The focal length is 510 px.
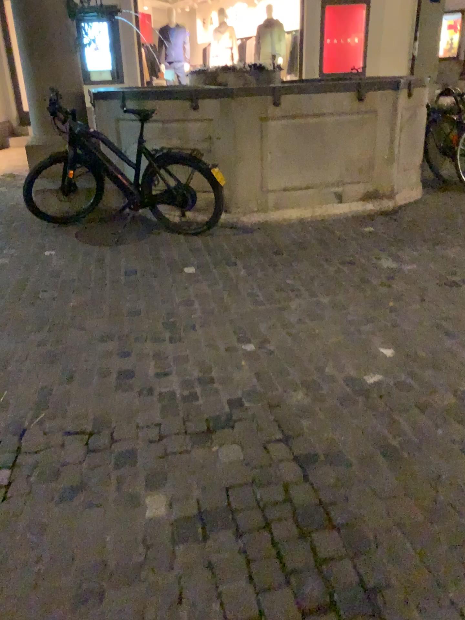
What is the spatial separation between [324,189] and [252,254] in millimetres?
1099

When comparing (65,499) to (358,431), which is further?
(358,431)

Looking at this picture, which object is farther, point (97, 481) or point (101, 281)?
point (101, 281)

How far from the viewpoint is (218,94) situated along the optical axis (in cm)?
414

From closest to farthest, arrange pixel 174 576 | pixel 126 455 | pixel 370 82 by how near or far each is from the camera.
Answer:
pixel 174 576
pixel 126 455
pixel 370 82

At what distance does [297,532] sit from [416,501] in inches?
16.2

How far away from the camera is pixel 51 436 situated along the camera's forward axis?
2016mm

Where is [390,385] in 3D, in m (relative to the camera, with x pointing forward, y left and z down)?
(2.28, -0.70, 0.36)

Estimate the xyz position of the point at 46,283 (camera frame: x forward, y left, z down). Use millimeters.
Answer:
(3449, 1244, -133)

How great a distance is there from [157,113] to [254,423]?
123 inches

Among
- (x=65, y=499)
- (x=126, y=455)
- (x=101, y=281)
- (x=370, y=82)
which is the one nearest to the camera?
(x=65, y=499)

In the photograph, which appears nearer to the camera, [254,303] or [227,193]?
[254,303]

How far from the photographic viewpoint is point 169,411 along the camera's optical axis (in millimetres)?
2143

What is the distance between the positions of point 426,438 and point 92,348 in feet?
5.40

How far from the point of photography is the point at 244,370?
7.97 ft

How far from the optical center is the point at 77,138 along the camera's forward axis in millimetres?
4078

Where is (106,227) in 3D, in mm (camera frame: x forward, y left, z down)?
(4449, 1081, -654)

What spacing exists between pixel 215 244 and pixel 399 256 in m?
1.40

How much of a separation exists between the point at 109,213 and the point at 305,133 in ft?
6.17

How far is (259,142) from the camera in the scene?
4.18m

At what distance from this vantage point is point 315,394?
2227 millimetres

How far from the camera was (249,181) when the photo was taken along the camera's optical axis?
428cm

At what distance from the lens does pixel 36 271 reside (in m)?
3.64
